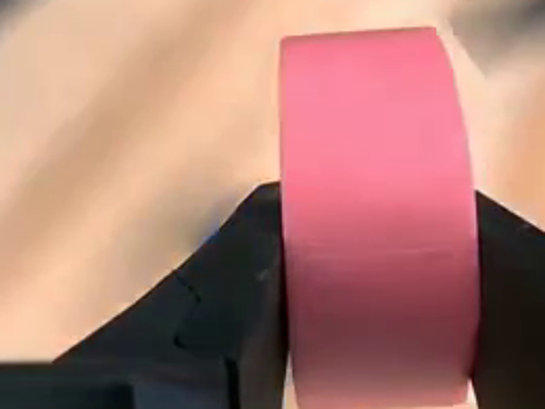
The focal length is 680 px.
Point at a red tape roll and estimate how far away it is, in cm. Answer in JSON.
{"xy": [376, 170], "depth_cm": 8.6}
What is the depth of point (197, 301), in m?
0.069
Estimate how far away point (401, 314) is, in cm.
8.4
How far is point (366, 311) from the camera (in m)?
0.084
